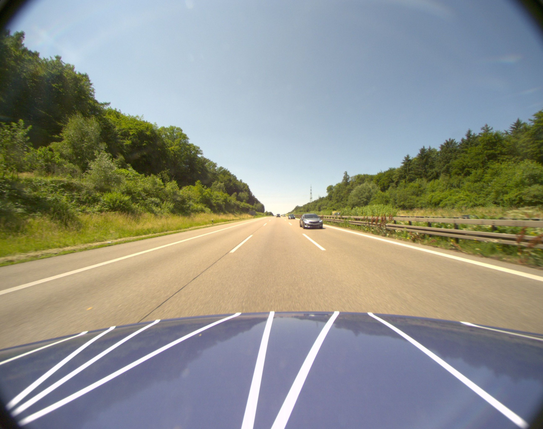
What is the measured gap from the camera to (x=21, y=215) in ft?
36.5

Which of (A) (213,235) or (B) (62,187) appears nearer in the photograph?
(A) (213,235)

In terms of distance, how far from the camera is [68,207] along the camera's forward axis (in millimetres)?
12925

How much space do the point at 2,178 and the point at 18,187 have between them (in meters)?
0.83

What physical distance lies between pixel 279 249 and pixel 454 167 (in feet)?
231

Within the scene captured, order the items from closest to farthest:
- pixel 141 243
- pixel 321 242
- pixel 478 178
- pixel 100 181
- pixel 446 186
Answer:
1. pixel 321 242
2. pixel 141 243
3. pixel 100 181
4. pixel 478 178
5. pixel 446 186

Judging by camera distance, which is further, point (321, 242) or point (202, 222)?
point (202, 222)

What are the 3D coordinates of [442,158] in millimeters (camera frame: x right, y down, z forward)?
(59846, -20481, 67176)

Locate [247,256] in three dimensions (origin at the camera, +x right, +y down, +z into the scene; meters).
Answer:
(-0.97, 1.56, 7.47)

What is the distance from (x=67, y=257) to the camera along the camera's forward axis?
27.5ft

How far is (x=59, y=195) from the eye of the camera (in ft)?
47.1

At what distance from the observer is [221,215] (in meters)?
44.5

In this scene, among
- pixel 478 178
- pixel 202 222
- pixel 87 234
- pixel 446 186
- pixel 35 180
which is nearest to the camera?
pixel 87 234

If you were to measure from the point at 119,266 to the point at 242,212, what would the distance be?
7358cm

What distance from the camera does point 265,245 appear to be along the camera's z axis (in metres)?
10.0

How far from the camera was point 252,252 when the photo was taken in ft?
27.0

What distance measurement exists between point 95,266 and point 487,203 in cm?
5401

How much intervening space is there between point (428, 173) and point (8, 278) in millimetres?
95947

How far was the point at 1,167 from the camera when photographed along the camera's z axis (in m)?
11.7

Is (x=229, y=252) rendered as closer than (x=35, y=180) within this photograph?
Yes

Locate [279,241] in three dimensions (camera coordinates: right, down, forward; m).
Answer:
(0.40, 1.48, 11.39)

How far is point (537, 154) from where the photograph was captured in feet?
125

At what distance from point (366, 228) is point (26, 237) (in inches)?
802
